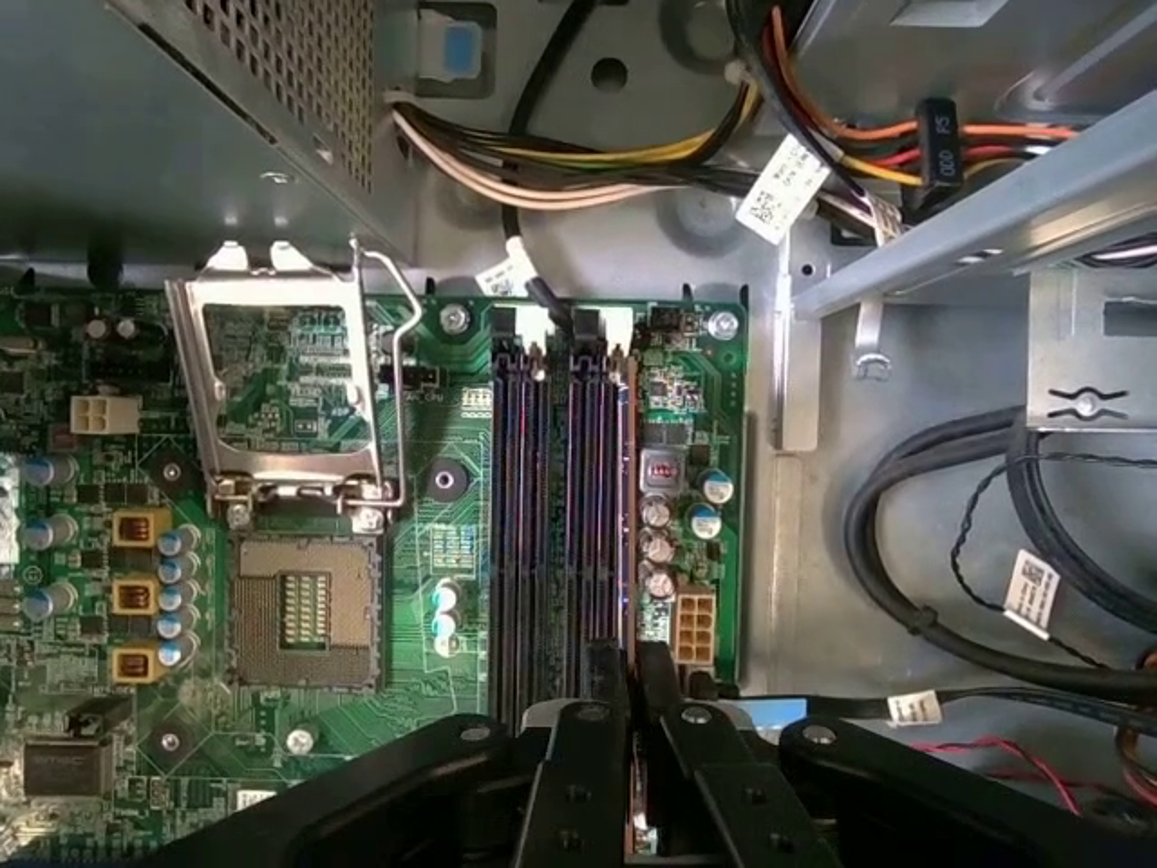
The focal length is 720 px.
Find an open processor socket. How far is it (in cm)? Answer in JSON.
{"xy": [304, 606], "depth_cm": 19.4}
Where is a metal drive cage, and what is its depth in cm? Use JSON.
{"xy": [959, 219], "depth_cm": 10.9}
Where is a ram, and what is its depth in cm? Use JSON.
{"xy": [628, 523], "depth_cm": 18.2}
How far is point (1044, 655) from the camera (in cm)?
20.0
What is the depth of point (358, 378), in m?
0.175
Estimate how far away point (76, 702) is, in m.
0.197
